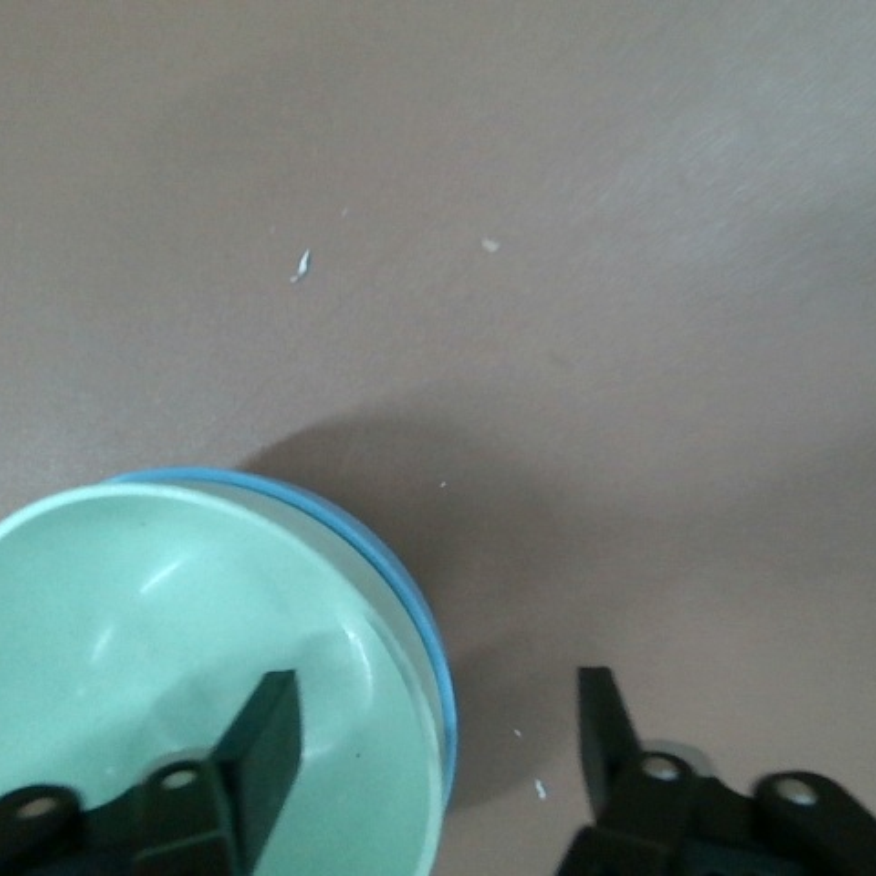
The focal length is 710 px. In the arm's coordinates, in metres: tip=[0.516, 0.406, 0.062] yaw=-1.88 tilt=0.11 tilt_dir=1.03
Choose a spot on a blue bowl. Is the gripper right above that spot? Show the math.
Blue bowl: pixel (411, 612)
Going straight down, the gripper lands at: (438, 697)
Error right in the image ≈ -0.006 m
Error up in the image ≈ 0.019 m
Image right, in the arm's axes = (cos(yaw), sin(yaw)) = (cos(-1.88), sin(-1.88)) = (-0.304, -0.953)
Image up, in the arm's axes = (-sin(yaw), cos(yaw)) = (0.953, -0.304)
Move = error right * image right + error up * image up = -0.006 * (-0.304, -0.953) + 0.019 * (0.953, -0.304) = (0.020, 0.000) m
Goal = tip + move = (0.516, 0.406) + (0.020, 0.000) = (0.536, 0.406) m
Distance to move = sqrt(0.020^2 + 0.000^2) = 0.02000 m
Lined up (within 0.02 m)? 0.02000 >= 0.02, so no
